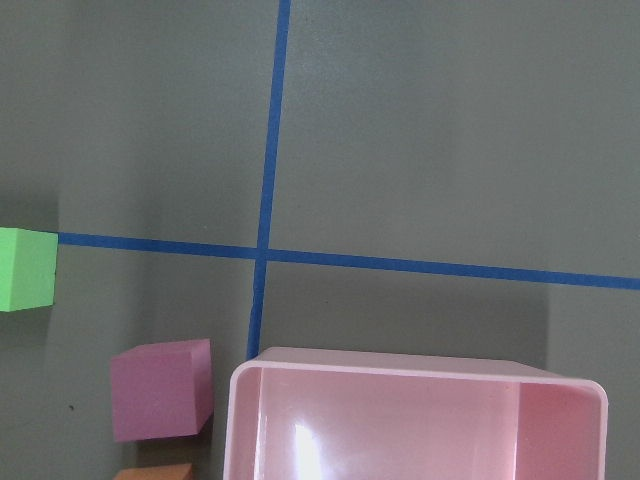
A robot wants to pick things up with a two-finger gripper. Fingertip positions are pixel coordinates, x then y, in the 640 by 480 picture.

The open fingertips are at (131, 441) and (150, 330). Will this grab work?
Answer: Yes

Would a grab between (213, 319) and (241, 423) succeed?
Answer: No

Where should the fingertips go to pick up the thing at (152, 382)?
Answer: [[157, 332], [180, 437]]

